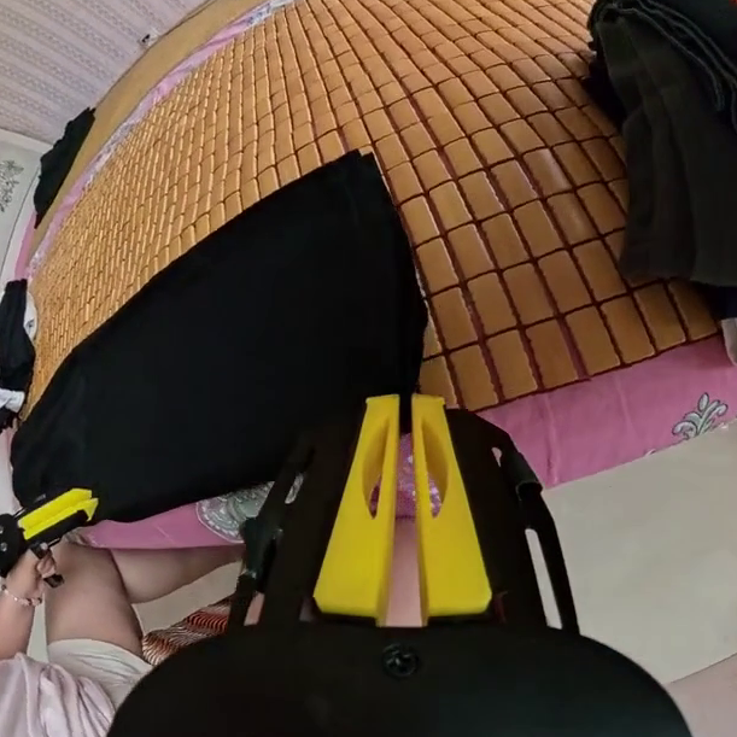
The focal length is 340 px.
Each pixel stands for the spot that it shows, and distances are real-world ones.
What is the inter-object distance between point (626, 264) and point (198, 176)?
0.462 meters

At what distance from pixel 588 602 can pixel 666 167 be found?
785mm

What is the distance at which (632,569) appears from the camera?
0.479 meters

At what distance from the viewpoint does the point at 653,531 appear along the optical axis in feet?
1.563

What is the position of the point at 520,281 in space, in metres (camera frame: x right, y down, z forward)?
(0.091, -0.054, 0.188)

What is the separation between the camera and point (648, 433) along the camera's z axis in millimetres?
161

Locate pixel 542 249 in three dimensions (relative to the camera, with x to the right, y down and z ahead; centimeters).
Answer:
(10.5, -7.6, 18.4)

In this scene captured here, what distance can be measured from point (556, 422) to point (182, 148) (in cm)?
58.8

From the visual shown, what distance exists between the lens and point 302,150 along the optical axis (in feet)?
0.939

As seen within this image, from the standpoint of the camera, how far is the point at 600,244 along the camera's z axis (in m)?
0.168

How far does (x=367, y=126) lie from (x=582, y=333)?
0.250 metres

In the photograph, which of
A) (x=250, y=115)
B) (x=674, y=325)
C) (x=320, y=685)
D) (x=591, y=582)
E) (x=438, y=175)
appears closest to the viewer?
(x=320, y=685)

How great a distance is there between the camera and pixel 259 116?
343 millimetres

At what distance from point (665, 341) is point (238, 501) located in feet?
1.091

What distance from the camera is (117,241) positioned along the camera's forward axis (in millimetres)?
462

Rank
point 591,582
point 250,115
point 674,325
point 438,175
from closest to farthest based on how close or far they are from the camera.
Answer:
point 674,325
point 438,175
point 250,115
point 591,582

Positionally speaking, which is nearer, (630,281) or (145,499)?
(630,281)

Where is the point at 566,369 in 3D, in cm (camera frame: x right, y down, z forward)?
(11.0, -0.1, 16.8)

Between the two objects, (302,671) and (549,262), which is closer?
(302,671)

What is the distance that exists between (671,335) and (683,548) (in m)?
0.675

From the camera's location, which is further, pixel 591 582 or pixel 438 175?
pixel 591 582

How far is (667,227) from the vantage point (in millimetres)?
115

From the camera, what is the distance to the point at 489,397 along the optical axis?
0.186m
